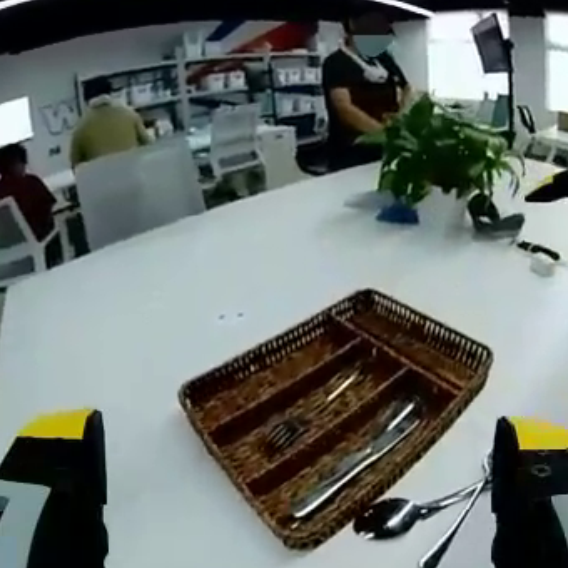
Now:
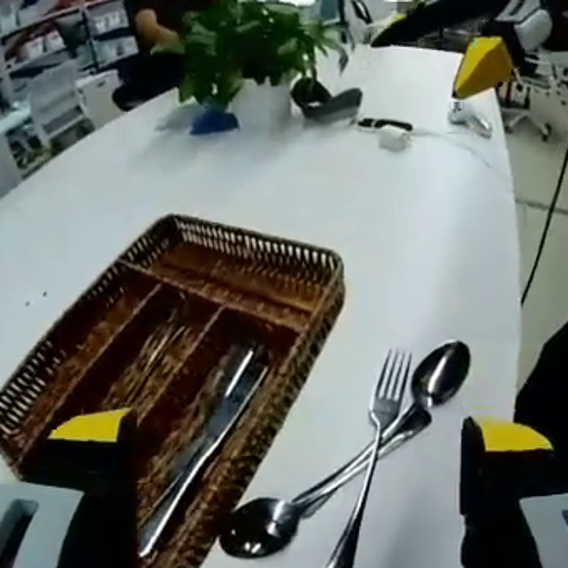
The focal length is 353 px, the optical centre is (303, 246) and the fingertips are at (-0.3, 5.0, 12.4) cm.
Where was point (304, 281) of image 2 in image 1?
[460, 364]
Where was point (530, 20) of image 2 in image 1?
out of view
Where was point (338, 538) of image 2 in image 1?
[437, 539]
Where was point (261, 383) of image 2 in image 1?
[419, 424]
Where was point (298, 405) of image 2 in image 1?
[436, 445]
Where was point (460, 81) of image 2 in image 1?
out of view
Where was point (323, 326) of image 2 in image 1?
[468, 398]
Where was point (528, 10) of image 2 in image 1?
out of view
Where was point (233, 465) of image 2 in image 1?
[384, 473]
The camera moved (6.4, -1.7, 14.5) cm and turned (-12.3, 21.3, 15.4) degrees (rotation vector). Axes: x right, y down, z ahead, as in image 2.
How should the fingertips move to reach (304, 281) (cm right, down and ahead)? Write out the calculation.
Same point in image 1: (460, 364)
Lens distortion: too large to triangulate
Depth ≈ 39.0 cm
Right of the camera = (x − centre x) × depth / focal length = (304 − 303) × 39.0 / 353 = 0.1 cm
Down from the camera = (y − centre y) × depth / focal length = (281 − 246) × 39.0 / 353 = 3.9 cm
Offset = (right, down, depth) − fingertips = (0.1, 3.9, 39.0) − (-0.3, 5.0, 12.4) = (0.4, -1.1, 26.6) cm
Would closing now pinch that exact spot? no
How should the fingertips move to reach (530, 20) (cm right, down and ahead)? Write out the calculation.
Same point in image 1: out of view, so can't triangulate
Depth ≈ 15.4 cm
Right of the camera ≈ 14.3 cm
Down from the camera ≈ -14.3 cm
Offset = (right, down, depth) − fingertips = (14.3, -14.3, 15.4) − (-0.3, 5.0, 12.4) = (14.6, -19.3, 3.0) cm
Would closing now pinch that exact spot? no
